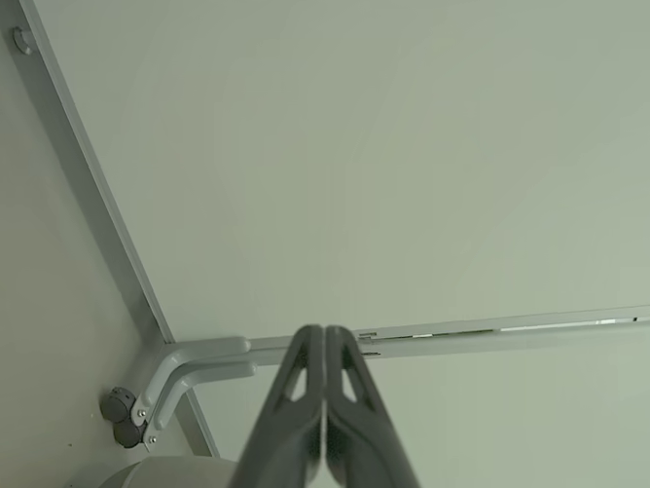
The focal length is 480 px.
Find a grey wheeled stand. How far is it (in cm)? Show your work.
Location: (194, 362)
Edge pixels: (113, 428), (241, 338)
Apparent size = sqrt((241 - 113)^2 + (428 - 338)^2) = 156 px
Real size: about 29.1 cm
Distance = focal length * real size / apparent size = 480 * 29.1 / 156 = 89.5 cm
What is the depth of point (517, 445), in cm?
109.2
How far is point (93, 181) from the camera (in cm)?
81.5
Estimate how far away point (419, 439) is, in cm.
109.8
